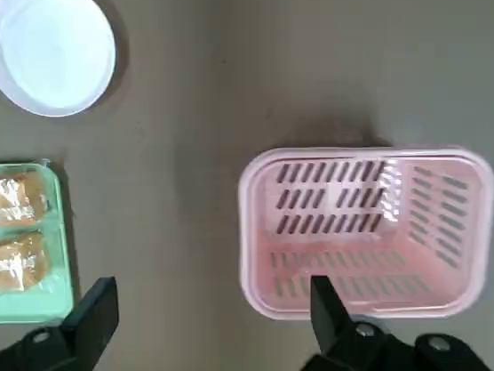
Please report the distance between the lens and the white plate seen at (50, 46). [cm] It's about 49.0 centimetres away.
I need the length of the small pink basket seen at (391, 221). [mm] 282 millimetres, roughly.
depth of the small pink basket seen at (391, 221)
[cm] Somewhere near 53.9 centimetres.
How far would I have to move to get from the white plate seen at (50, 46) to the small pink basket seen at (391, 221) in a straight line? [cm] Best guess: 57.6 centimetres.
